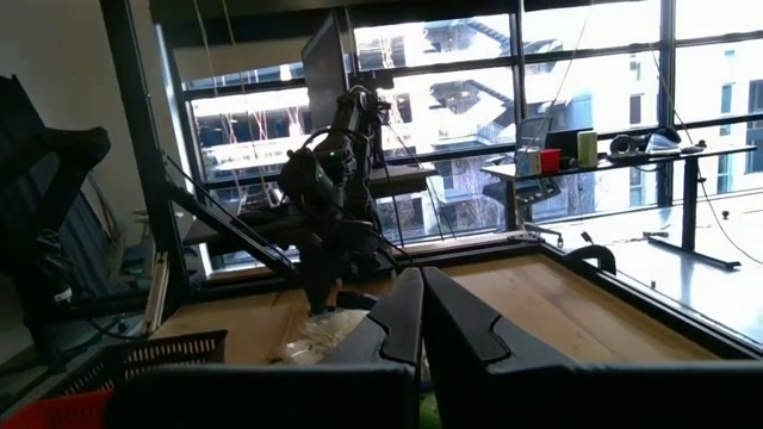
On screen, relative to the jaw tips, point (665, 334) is lower.
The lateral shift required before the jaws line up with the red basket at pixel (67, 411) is 31.7 centimeters to the left.
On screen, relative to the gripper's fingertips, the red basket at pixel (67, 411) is lower.
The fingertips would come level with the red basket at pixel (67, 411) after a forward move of 17.8 centimeters.
